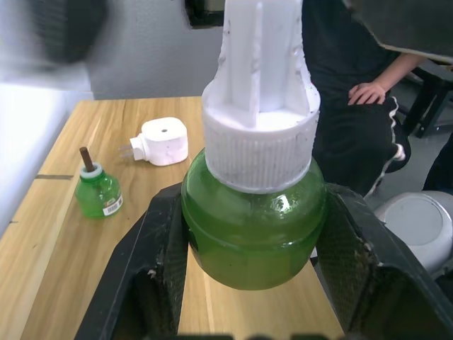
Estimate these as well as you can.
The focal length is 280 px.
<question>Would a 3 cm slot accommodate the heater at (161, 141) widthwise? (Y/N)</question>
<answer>N</answer>
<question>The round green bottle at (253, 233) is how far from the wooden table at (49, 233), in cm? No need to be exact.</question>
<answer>around 30 cm</answer>
